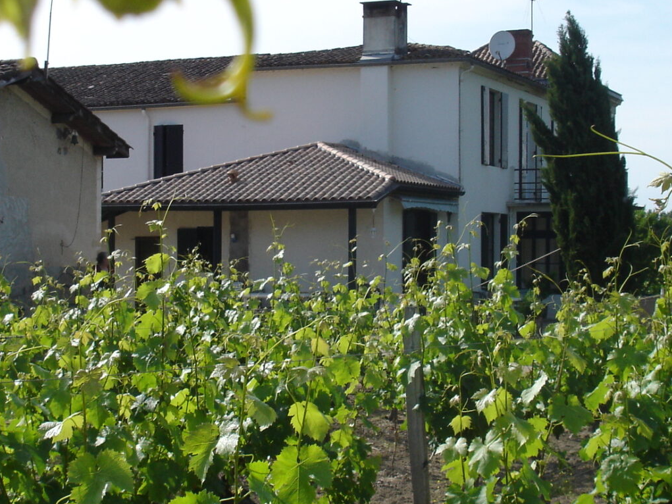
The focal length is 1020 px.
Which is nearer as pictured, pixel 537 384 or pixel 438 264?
pixel 537 384

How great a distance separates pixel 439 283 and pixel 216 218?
14502 mm

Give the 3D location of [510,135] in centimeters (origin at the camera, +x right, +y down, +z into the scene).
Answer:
(435, -292, 2552)

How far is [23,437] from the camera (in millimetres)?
3989

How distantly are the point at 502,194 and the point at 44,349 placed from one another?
68.2 feet

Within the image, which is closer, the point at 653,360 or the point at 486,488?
the point at 486,488

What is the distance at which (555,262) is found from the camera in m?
25.5

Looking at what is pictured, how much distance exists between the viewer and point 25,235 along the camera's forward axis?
53.2 ft

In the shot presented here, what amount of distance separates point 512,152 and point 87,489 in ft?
77.8

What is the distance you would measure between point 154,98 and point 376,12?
571 cm

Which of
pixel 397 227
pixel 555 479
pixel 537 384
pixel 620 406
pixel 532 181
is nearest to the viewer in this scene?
pixel 537 384

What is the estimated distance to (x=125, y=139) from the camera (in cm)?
2519

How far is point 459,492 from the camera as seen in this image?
13.3 feet

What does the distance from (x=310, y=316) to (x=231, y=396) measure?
290 centimetres

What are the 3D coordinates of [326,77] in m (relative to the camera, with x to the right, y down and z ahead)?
(-0.22, -4.01, 23.37)

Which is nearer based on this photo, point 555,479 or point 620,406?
point 620,406

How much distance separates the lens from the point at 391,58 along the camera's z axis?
74.4 feet

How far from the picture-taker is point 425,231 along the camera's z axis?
22.6 meters

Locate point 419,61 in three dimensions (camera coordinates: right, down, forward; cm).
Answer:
(184, -420, 2243)

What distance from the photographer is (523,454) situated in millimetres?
3787

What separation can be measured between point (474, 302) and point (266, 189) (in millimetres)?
12373

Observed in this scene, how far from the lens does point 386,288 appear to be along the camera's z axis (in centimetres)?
743

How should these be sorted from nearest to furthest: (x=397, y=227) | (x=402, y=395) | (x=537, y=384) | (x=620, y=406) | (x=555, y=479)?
(x=537, y=384) → (x=620, y=406) → (x=402, y=395) → (x=555, y=479) → (x=397, y=227)
